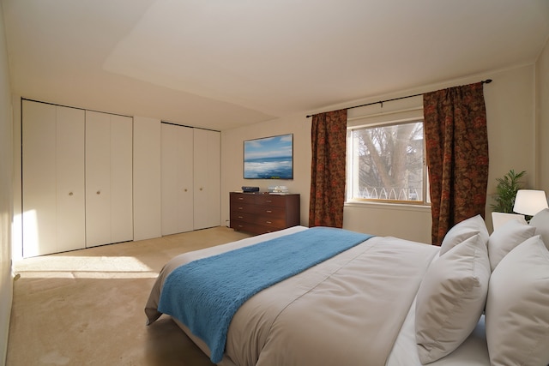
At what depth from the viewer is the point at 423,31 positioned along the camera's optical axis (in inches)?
80.2

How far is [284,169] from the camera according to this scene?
4.86 metres

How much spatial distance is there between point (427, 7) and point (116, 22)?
2315 mm

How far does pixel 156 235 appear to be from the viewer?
4.93 metres

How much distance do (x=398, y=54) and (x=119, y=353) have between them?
3358 millimetres

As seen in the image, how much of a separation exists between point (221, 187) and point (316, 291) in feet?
16.7

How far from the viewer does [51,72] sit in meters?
2.78

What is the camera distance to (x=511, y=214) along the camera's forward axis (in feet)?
7.44

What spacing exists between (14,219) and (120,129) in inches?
77.6

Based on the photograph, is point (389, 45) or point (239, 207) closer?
point (389, 45)

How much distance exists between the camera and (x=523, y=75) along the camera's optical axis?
2682 millimetres

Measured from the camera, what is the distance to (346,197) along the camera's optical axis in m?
4.03

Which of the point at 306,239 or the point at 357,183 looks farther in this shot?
the point at 357,183

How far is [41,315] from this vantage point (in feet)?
6.86

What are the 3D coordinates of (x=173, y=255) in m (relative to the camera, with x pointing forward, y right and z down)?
(3.78, -1.53, 1.09)

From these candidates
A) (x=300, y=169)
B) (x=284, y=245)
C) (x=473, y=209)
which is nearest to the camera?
(x=284, y=245)

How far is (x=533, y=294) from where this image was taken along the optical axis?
2.46 feet

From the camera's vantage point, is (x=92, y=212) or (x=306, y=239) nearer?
(x=306, y=239)

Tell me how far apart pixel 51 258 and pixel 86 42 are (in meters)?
3.13

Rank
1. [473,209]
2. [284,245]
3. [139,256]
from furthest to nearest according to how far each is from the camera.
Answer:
1. [139,256]
2. [473,209]
3. [284,245]

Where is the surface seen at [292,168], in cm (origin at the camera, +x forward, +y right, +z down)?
(473, 33, -28)

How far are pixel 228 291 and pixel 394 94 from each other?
11.2ft

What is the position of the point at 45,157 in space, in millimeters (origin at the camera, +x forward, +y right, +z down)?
(3787, -3483, -391)
